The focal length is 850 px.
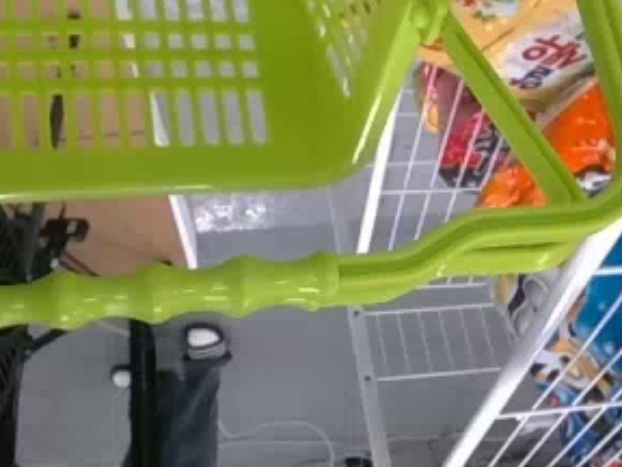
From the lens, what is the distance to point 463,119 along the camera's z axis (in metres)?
0.74

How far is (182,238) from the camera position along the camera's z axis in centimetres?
169.6

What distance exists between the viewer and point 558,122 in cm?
57.4

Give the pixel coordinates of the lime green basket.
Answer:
(83, 39)

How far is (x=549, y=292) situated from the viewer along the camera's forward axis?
0.37m
